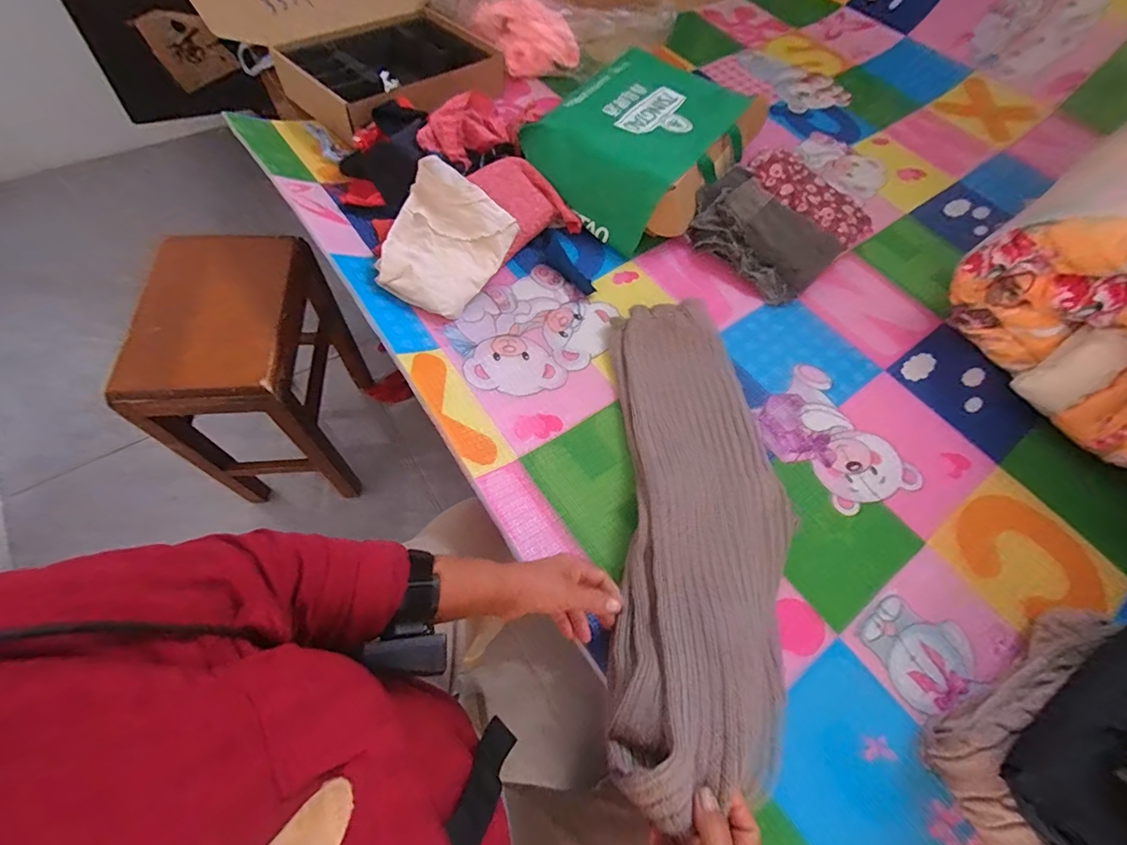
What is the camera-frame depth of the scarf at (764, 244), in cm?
82.7
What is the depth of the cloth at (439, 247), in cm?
71.6
